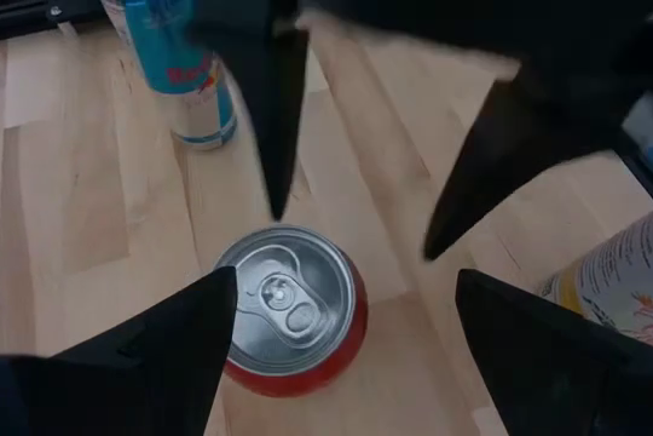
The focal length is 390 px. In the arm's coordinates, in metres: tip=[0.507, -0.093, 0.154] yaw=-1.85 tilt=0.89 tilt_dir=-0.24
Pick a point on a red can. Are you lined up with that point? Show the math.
Red can: at (290, 317)
Spot straight below the gripper: (355, 323)
Error right in the image ≈ -0.023 m
Error up in the image ≈ 0.002 m
Image right, in the arm's axes = (cos(yaw), sin(yaw)) = (cos(-1.85), sin(-1.85)) = (-0.276, -0.961)
Image up, in the arm's axes = (-sin(yaw), cos(yaw)) = (0.961, -0.276)
Move = error right × image right + error up × image up = -0.023 × (-0.276, -0.961) + 0.002 × (0.961, -0.276) = (0.008, 0.022) m
Goal = tip + move = (0.507, -0.093) + (0.008, 0.022) = (0.515, -0.071) m
Distance to move = √(0.008² + 0.022²) = 0.023 m
Lined up (within 0.02 m)? 0.023 ≥ 0.02, so no
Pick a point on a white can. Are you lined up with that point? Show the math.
White can: at (646, 291)
Spot straight below the gripper: (355, 323)
Error right in the image ≈ 0.128 m
Error up in the image ≈ 0.020 m
Image right, in the arm's axes = (cos(yaw), sin(yaw)) = (cos(-1.85), sin(-1.85)) = (-0.276, -0.961)
Image up, in the arm's axes = (-sin(yaw), cos(yaw)) = (0.961, -0.276)
Move = error right × image right + error up × image up = 0.128 × (-0.276, -0.961) + 0.020 × (0.961, -0.276) = (-0.016, -0.129) m
Goal = tip + move = (0.507, -0.093) + (-0.016, -0.129) = (0.491, -0.222) m
Distance to move = √((-0.016)² + (-0.129)²) = 0.130 m
Lined up (within 0.02 m)? 0.130 ≥ 0.02, so no
